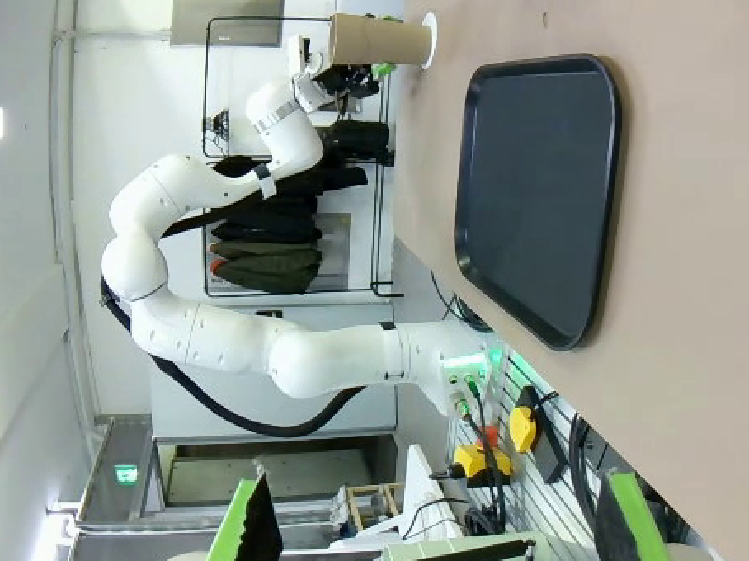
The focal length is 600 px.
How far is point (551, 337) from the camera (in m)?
0.548
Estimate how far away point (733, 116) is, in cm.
32.3
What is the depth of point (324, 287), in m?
4.500
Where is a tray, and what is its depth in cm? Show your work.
Location: (543, 121)
Endpoints: (525, 326), (547, 60)
Size in the image = sqrt((547 - 525)^2 + (326 - 60)^2) = 267 px
Real size: about 26.6 cm
Depth = focal length * real size / size in the image = 600 * 26.6 / 267 = 59.8 cm
